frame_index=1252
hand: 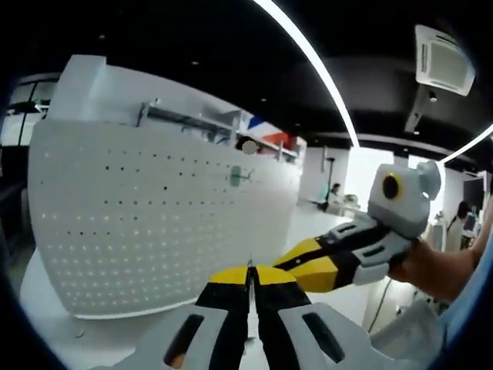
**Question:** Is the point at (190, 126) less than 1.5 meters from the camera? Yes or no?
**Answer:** no

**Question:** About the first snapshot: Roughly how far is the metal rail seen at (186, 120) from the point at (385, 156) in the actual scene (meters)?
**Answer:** around 5.81 meters

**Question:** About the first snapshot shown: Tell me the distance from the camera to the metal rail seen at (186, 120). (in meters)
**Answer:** around 2.30 meters

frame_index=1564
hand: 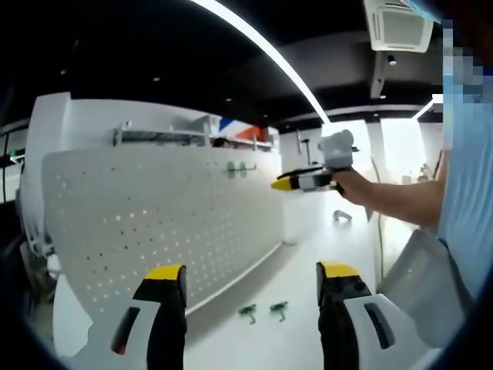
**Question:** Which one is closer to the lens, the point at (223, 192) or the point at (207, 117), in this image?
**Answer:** the point at (223, 192)

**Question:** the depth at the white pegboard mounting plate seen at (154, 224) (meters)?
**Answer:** around 0.25 meters

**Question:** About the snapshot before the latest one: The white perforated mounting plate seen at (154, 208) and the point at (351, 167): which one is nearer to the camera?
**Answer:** the white perforated mounting plate seen at (154, 208)

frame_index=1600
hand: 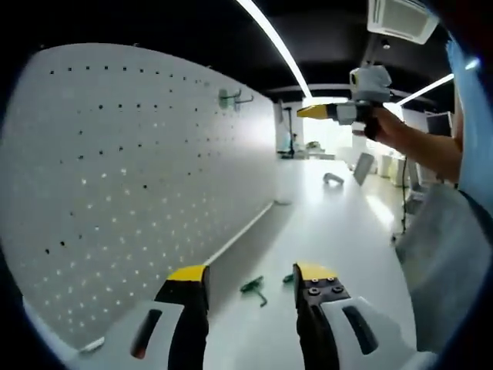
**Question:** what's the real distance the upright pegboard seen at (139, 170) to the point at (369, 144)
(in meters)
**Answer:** around 6.01 meters

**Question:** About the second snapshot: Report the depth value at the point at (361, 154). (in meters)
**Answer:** around 4.47 meters

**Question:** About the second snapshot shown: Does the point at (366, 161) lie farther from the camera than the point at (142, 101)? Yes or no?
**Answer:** yes

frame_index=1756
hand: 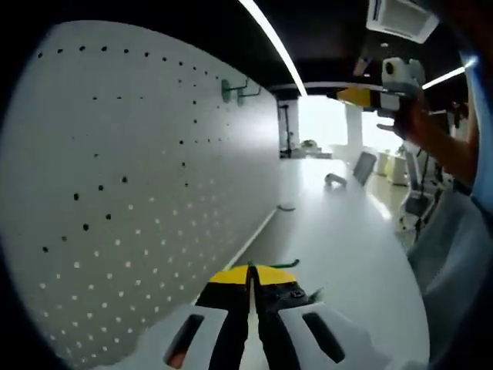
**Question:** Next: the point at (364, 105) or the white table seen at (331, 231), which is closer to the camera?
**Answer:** the point at (364, 105)

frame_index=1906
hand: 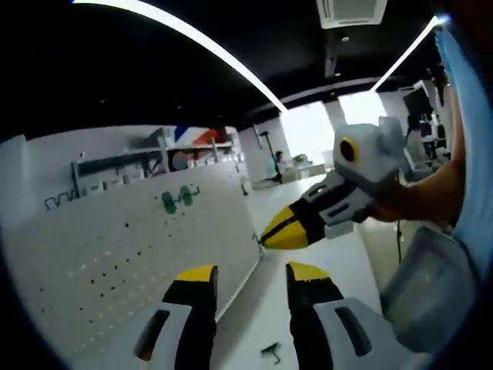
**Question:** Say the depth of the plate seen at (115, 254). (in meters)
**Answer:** around 0.17 meters

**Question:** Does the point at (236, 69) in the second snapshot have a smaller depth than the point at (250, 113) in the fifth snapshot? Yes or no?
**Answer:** yes

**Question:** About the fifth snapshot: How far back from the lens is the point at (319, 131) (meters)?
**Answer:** around 4.88 meters

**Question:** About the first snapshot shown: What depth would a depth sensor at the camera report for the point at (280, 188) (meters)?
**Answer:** around 0.50 meters

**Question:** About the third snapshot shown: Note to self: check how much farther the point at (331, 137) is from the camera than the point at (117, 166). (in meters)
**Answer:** around 4.58 meters

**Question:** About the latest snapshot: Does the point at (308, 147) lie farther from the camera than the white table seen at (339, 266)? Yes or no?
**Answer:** yes

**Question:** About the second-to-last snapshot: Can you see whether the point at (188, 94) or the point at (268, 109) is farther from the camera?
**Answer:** the point at (268, 109)

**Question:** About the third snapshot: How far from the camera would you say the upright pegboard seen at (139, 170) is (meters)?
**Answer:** around 0.16 meters

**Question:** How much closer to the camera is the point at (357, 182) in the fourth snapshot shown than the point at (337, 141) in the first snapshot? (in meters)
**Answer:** 4.10 meters

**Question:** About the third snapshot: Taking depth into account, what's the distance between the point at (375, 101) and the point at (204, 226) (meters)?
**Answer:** around 0.38 meters

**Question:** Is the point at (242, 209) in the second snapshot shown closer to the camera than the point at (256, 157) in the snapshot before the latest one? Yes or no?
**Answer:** no

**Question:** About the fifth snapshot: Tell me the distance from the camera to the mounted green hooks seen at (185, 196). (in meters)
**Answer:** around 0.33 meters

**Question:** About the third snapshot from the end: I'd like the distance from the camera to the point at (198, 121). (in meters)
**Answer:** around 0.24 meters

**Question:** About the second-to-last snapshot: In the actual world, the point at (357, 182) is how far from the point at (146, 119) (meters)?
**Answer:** around 0.97 meters

